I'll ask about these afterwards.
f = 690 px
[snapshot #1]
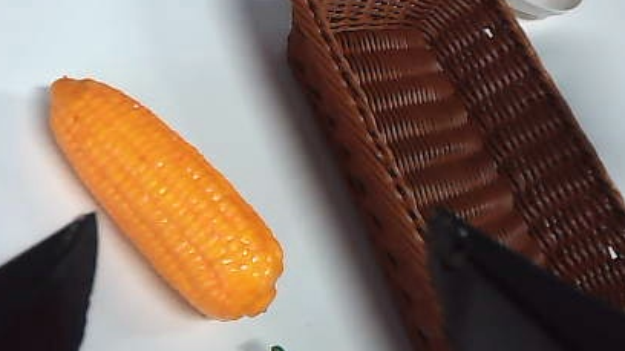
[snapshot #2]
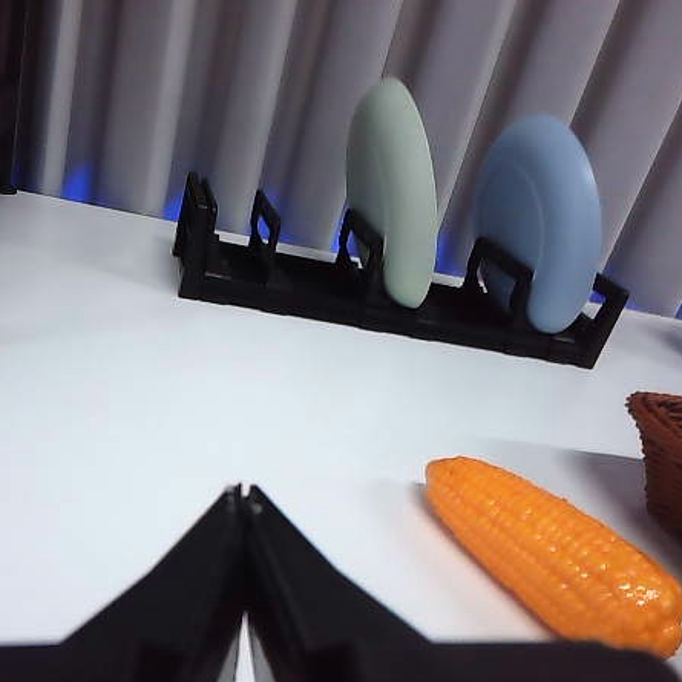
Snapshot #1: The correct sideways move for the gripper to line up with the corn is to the left.
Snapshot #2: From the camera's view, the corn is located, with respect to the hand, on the right.
